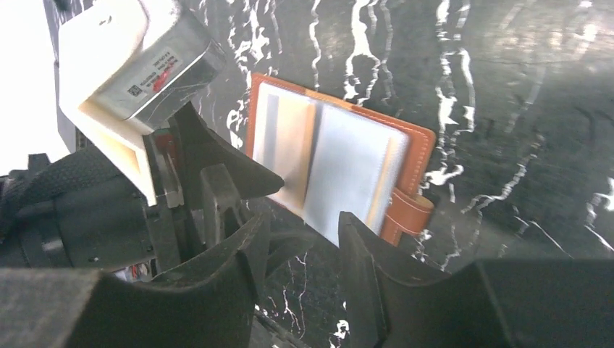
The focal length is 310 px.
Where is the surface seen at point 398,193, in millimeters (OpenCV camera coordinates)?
(57, 10, 195)

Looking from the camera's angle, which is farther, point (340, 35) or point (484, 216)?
point (340, 35)

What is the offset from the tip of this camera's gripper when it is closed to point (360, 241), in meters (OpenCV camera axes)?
(0.025, 0.003, -0.049)

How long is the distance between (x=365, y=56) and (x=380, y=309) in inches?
6.88

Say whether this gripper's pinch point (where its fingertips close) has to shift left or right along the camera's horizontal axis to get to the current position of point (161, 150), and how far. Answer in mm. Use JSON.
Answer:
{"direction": "left", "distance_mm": 59}

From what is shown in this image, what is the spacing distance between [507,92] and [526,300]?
0.522ft

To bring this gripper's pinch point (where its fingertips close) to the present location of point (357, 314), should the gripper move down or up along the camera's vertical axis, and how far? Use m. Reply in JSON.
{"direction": "down", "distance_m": 0.023}

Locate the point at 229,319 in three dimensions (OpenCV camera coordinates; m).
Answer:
(-0.018, 0.033, 0.072)

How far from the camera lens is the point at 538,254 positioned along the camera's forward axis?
0.538 feet

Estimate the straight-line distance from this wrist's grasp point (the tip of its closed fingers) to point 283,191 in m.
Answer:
0.120

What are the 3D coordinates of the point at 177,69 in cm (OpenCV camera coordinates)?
(-4.5, -3.7, 10.8)

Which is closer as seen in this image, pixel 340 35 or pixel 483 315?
pixel 483 315

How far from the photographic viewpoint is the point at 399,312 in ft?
0.175

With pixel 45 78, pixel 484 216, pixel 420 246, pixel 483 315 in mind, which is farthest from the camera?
pixel 45 78

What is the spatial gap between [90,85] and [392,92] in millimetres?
158

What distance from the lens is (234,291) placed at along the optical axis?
78mm

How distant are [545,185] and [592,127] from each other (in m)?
0.032

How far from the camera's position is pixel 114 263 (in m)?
0.148

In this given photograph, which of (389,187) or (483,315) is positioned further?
(389,187)

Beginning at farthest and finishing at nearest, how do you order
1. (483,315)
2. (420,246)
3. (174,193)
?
(420,246) → (174,193) → (483,315)

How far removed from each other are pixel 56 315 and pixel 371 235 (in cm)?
9.0

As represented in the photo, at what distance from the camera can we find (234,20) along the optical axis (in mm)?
271

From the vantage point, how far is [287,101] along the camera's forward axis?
24.0 cm

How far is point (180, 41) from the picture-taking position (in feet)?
0.331

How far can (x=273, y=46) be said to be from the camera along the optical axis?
0.250m

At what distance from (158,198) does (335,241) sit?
143 mm

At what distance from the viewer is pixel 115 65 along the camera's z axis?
0.097 metres
